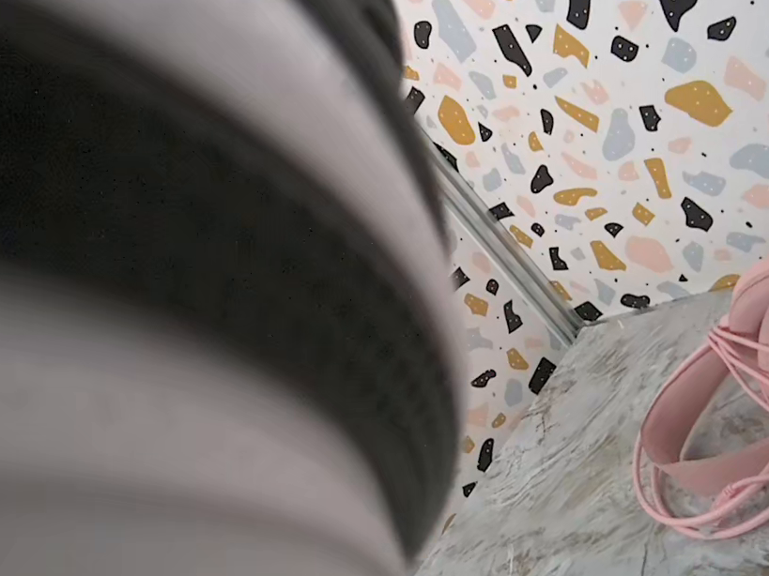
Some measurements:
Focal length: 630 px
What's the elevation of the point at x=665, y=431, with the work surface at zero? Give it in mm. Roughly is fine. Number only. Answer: 31
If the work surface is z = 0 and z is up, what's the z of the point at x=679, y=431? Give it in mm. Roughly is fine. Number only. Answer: 18
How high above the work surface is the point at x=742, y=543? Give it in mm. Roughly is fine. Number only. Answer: 0
